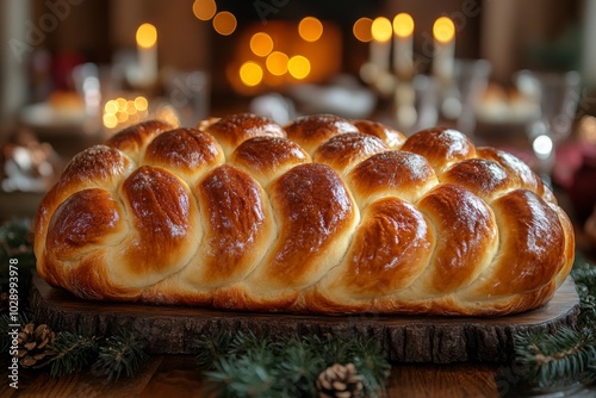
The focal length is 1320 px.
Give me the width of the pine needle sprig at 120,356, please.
35 mm.
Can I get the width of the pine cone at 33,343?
31 mm.
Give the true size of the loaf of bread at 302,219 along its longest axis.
359 mm.
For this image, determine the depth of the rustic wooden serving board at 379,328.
879 mm.
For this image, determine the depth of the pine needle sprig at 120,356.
865 mm.
